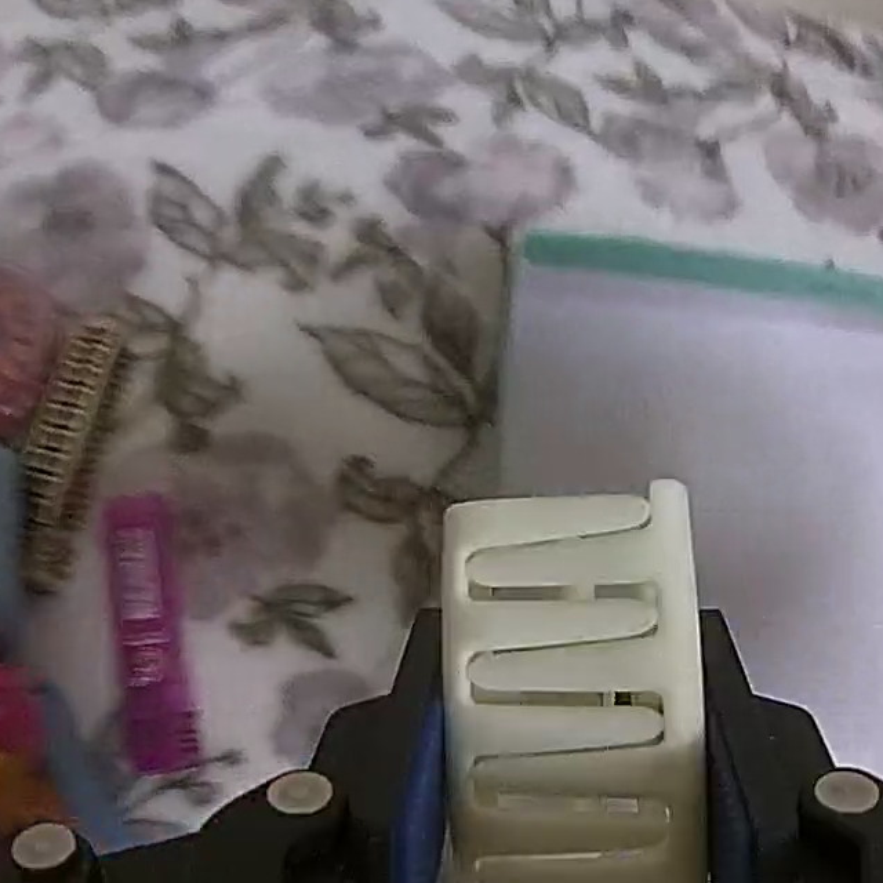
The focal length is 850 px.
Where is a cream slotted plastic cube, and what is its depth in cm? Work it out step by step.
Pixel: (573, 700)
Endpoints: (443, 698), (702, 691)
Size in pixels = sqrt((702 - 443)^2 + (698 - 691)^2) = 259 px
Actual size: about 3.1 cm
Depth = focal length * actual size / size in pixels = 850 * 3.1 / 259 = 10.2 cm
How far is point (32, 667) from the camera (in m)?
0.204
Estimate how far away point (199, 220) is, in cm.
28.2
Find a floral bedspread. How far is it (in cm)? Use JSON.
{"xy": [290, 134], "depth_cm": 30.7}
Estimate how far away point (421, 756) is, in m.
0.087
